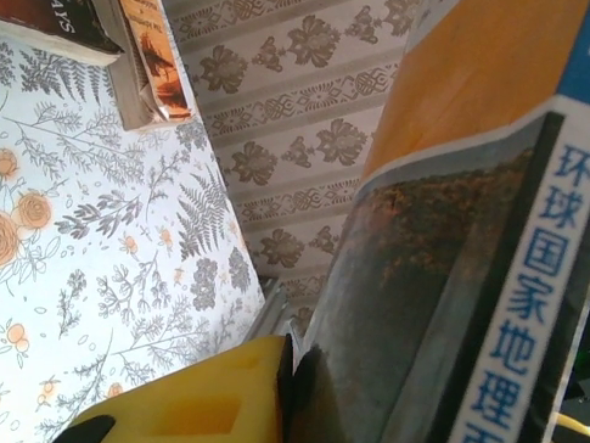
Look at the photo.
1. What depth would a depth sensor at the camera report for point (302,190)? Tell me briefly.
Close to 705 mm.
2. Estimate the distance from the camera to point (236,128). Tell me briefly.
696 mm.
3. Depth to point (51,102), please. Tell me briefly.
Looks like 391 mm.
